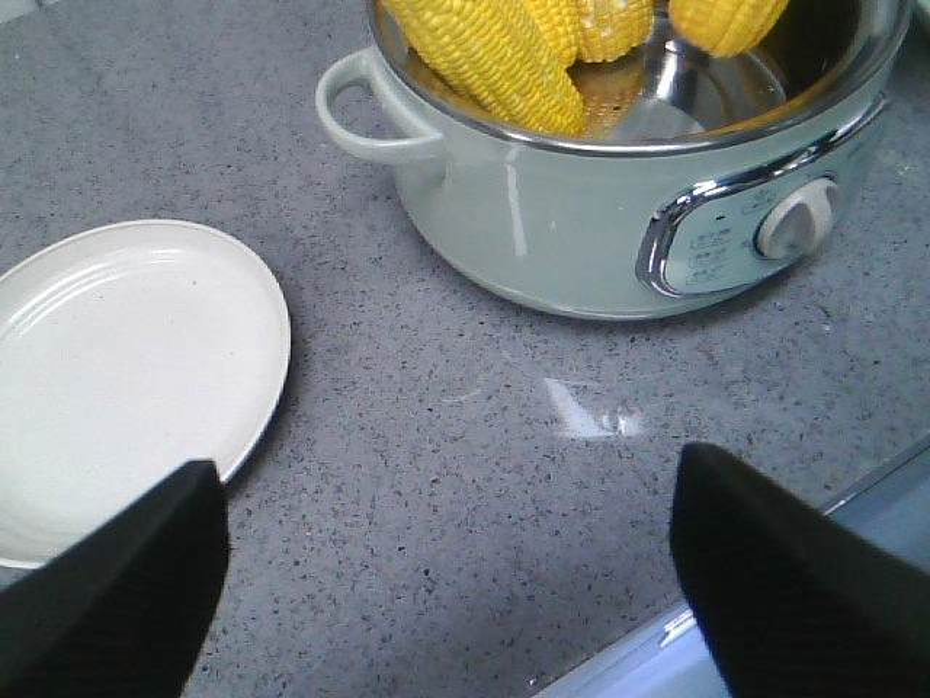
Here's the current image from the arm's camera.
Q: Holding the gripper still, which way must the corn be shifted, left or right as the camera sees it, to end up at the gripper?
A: left
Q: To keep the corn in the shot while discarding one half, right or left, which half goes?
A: left
